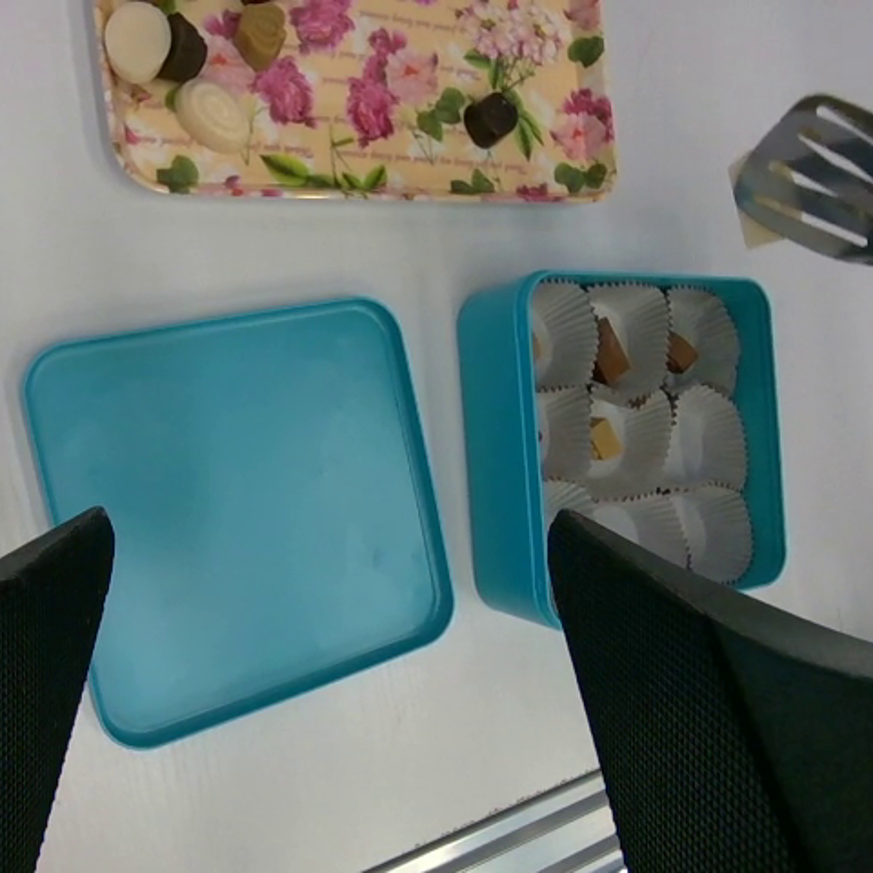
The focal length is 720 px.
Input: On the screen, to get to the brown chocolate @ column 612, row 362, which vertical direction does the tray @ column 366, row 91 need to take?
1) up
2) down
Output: 2
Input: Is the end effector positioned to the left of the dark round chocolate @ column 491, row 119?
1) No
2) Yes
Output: 2
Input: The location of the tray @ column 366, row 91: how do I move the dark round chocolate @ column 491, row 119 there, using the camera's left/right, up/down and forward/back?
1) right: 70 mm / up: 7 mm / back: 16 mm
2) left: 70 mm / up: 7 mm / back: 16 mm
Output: 2
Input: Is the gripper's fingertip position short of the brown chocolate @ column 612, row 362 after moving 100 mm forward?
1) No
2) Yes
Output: 2
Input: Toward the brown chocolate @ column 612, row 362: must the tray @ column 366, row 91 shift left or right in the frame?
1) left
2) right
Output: 2
